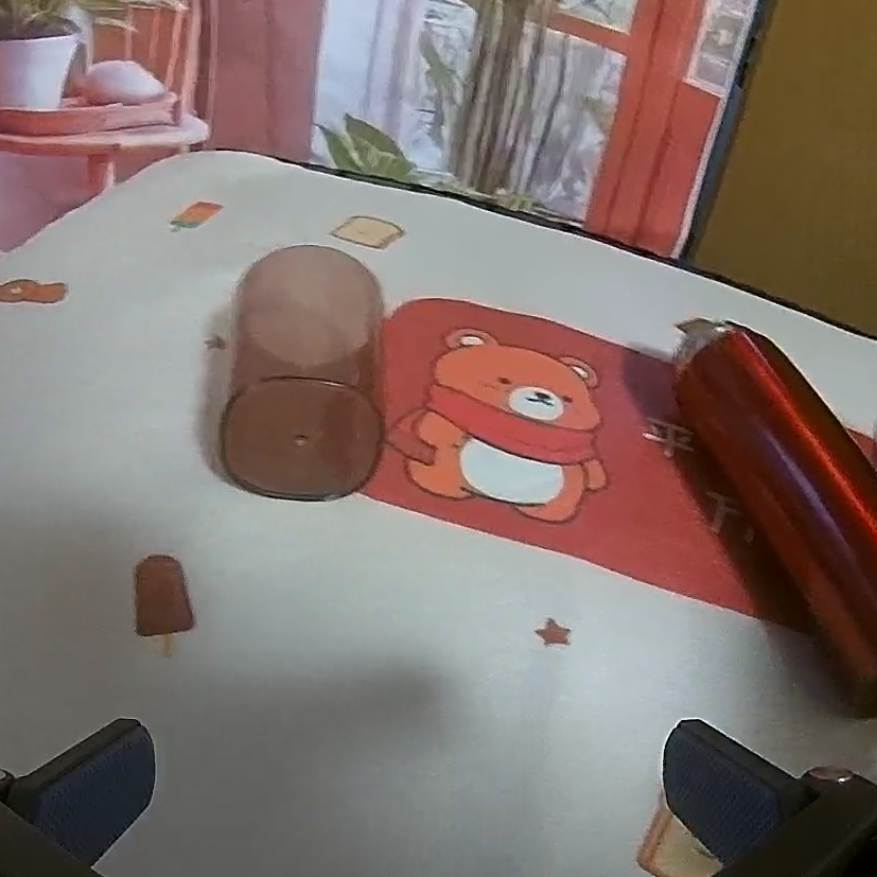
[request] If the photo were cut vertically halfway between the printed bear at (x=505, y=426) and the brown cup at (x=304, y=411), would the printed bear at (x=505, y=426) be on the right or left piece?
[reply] Right
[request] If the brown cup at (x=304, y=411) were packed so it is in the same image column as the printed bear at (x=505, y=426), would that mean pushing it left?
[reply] No
